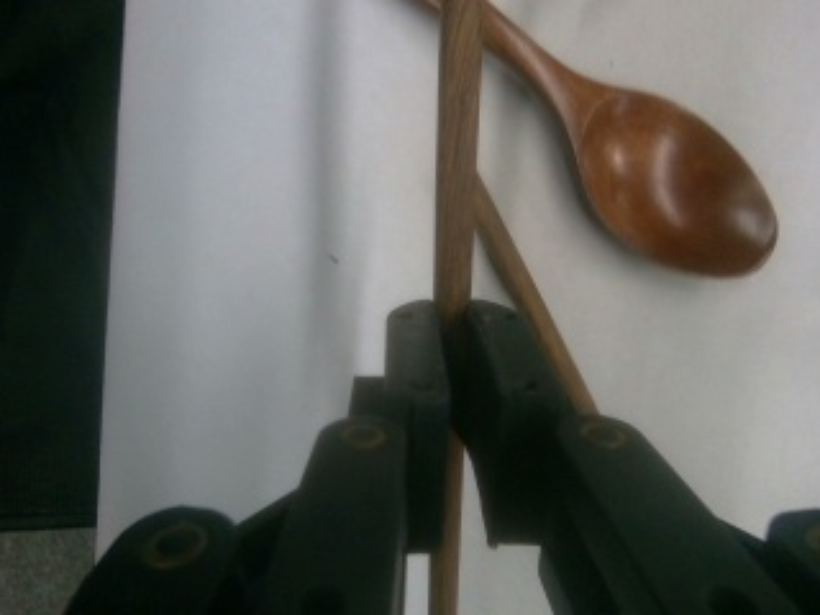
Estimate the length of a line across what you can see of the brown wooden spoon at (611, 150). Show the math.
Physical span: about 3.2 cm
Edges: (583, 194), (649, 94)
Apparent span = sqrt((649 - 583)^2 + (194 - 94)^2) = 120 px
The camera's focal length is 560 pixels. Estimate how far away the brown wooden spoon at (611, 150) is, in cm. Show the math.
Distance from the camera = focal length * physical span / apparent span = 560 * 3.2 / 120 = 14.9 cm
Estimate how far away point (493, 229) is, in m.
0.156
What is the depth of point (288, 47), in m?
0.143
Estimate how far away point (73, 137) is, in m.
0.175
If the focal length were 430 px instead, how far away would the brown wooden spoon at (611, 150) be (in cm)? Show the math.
Distance from the camera = focal length * physical span / apparent span = 430 * 3.2 / 120 = 11.5 cm
